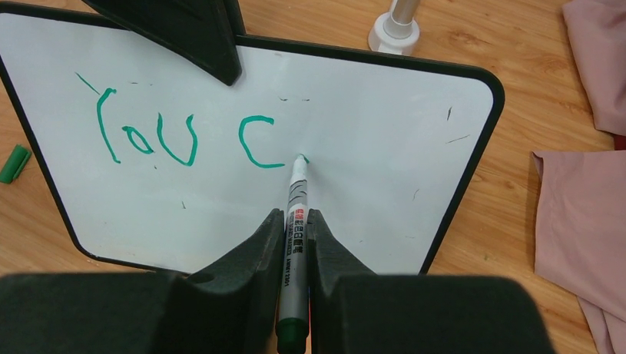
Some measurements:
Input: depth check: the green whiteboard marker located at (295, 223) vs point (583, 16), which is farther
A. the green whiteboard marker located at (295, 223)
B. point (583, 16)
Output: B
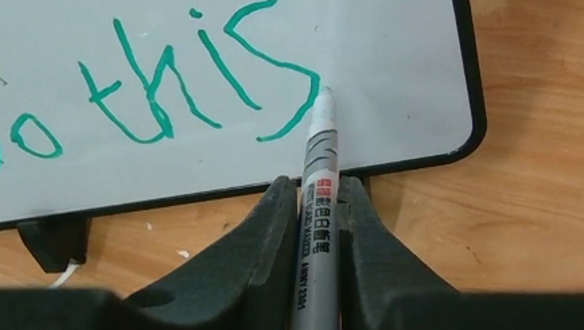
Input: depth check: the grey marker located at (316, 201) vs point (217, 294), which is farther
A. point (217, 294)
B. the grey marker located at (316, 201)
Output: B
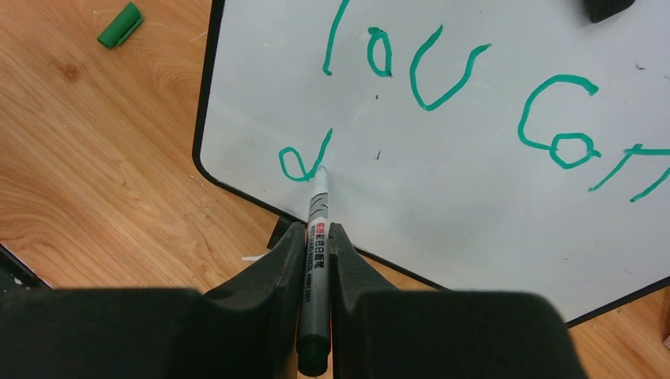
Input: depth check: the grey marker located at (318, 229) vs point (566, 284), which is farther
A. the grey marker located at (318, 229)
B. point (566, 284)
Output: B
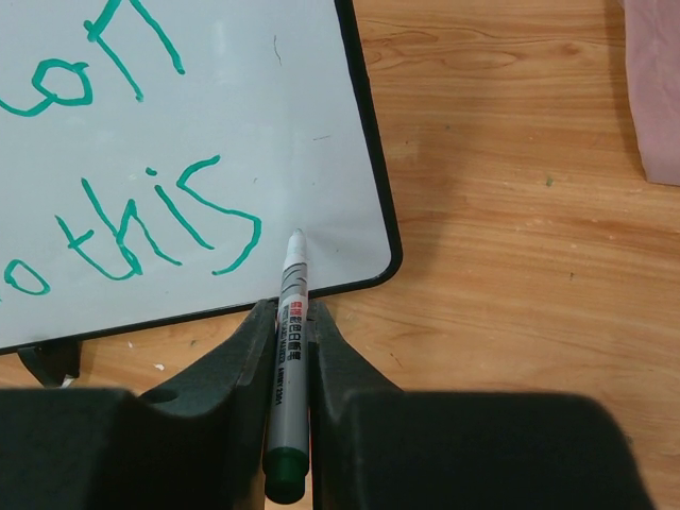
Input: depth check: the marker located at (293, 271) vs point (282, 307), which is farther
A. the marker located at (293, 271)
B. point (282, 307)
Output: A
